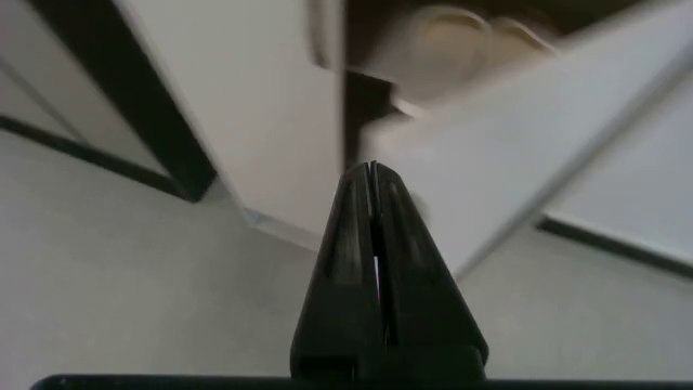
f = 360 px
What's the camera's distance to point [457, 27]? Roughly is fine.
43 cm
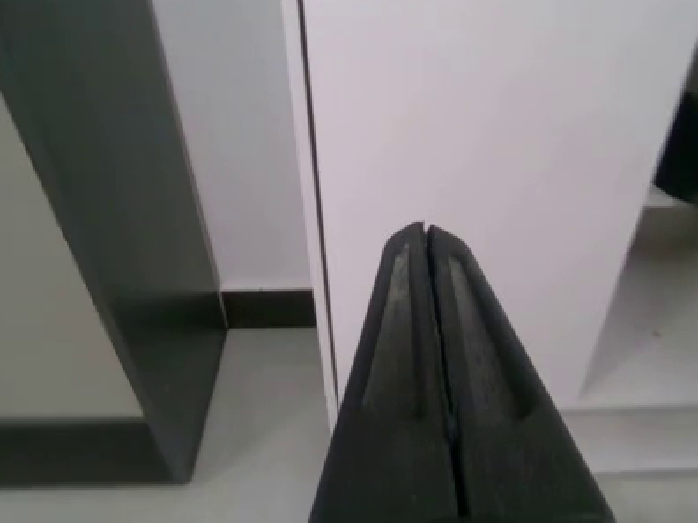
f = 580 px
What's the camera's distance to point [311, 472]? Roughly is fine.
68 cm
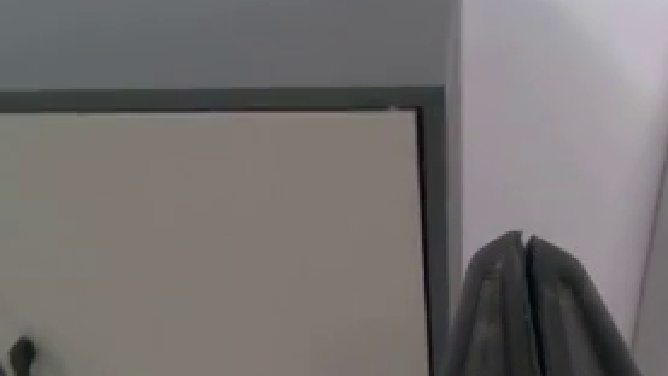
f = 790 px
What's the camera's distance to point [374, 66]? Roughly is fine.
34 cm
